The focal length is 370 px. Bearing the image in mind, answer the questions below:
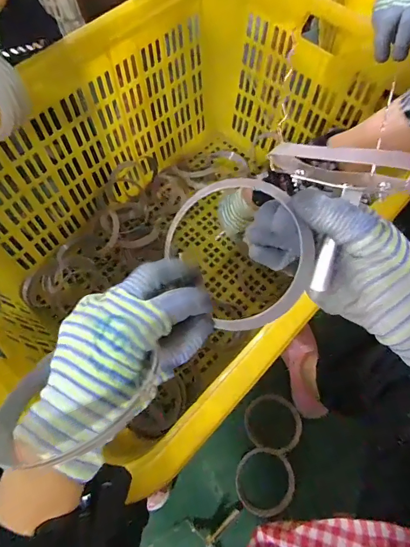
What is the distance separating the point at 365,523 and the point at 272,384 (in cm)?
40.8

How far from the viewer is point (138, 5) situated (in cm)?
65.3

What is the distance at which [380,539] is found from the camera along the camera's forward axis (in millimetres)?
359

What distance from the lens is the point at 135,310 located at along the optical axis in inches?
9.09

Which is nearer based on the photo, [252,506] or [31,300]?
[252,506]

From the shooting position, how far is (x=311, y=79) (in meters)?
0.788

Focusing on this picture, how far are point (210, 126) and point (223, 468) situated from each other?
2.863 ft

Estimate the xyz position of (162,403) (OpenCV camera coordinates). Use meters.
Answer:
(-0.088, 0.271, 0.765)

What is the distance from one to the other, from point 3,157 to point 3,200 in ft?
0.288

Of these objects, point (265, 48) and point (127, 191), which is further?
point (127, 191)

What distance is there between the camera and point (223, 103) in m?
1.009

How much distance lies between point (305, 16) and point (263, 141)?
329 millimetres

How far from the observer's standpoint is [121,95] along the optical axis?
2.501 feet

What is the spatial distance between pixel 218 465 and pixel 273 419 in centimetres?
14.4

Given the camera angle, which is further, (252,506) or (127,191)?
(127,191)

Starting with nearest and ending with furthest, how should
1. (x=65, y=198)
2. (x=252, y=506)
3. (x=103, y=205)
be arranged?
(x=252, y=506)
(x=65, y=198)
(x=103, y=205)

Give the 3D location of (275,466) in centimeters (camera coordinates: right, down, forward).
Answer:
(13.8, 38.0, 71.9)

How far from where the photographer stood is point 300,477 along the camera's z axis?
0.705 metres

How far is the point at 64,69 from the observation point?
626 mm

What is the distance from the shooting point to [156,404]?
2.495 feet

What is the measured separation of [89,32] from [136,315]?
1.989 feet

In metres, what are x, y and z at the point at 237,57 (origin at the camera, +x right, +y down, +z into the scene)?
(0.079, -0.524, 0.891)

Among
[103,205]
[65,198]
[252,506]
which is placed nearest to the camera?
[252,506]
